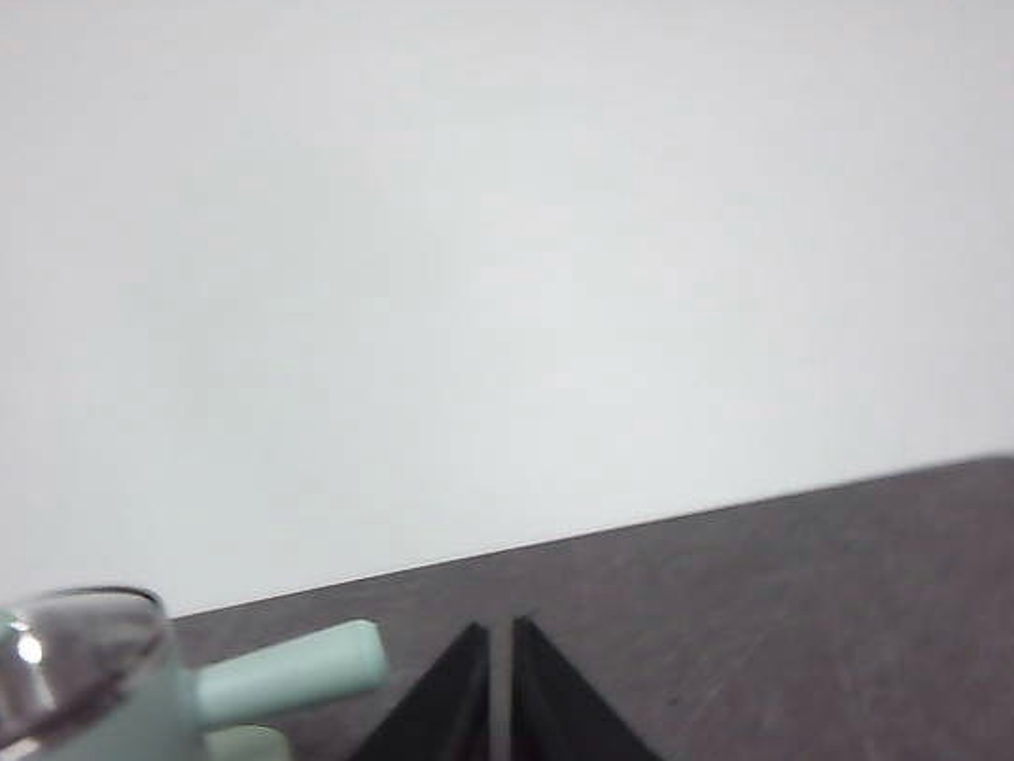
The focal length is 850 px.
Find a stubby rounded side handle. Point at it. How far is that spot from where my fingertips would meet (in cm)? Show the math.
Where the fingertips would meet: at (502, 650), depth ≈ 12.3 cm
Stubby rounded side handle: at (339, 661), depth ≈ 35.9 cm
Forward = object depth − fingertip depth = 35.9 − 12.3 = 23.6 cm
Right of the fingertips ≈ -6.7 cm
Down from the fingertips ≈ 6.1 cm
Total distance = √(forward² + right² + down²) = √(23.6² + (-6.7)² + 6.1²) = 25.3 cm
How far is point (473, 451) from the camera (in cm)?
75.0
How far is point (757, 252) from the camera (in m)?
0.70
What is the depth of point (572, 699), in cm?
9.6
